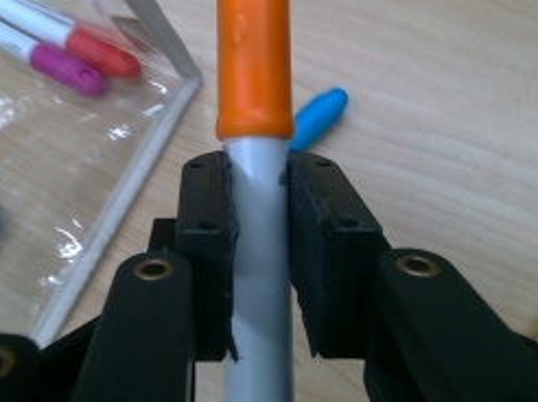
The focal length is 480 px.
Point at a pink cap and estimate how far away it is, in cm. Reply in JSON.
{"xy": [57, 64], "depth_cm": 26.3}
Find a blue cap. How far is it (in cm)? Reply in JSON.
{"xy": [318, 116], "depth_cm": 23.1}
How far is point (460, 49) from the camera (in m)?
0.247
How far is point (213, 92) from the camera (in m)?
0.261
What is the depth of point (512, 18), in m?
0.248
